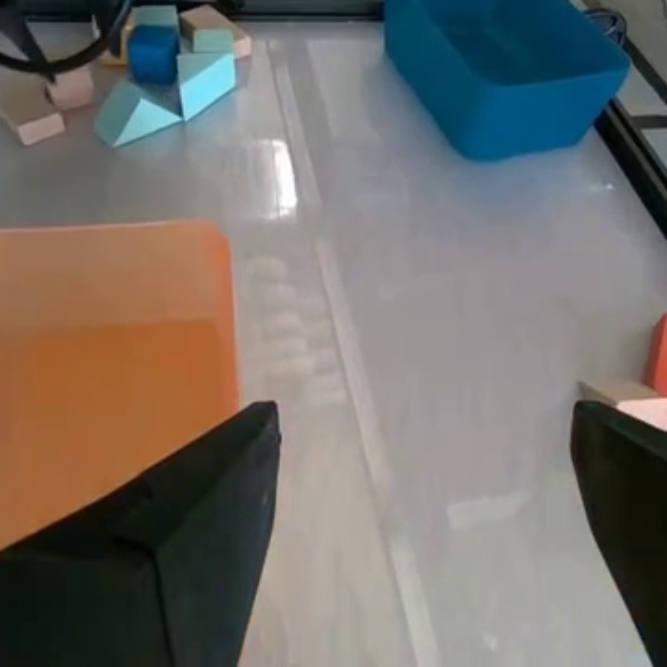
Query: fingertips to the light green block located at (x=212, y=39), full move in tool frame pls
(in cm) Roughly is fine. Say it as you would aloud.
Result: left thirteen centimetres / up eleven centimetres / forward forty-one centimetres
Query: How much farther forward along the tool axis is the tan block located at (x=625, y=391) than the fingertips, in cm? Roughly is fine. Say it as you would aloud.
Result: nineteen centimetres
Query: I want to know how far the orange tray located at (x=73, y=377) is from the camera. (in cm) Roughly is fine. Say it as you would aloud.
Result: thirty-one centimetres
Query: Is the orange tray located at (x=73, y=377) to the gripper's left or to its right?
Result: left
